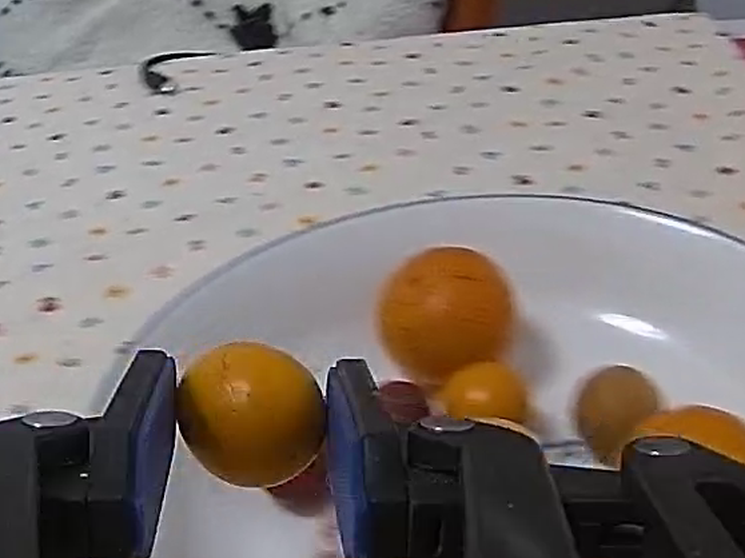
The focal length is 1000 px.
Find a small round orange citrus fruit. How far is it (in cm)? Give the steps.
Location: (247, 403)
Edges: (251, 342), (251, 486)
Apparent size = 486 - 342 = 144 px
Physical size: about 2.0 cm
Distance from the camera = focal length * physical size / apparent size = 1000 * 2.0 / 144 = 13.9 cm
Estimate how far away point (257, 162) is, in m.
0.454
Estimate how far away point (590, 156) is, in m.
0.419
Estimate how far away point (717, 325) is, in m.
0.268
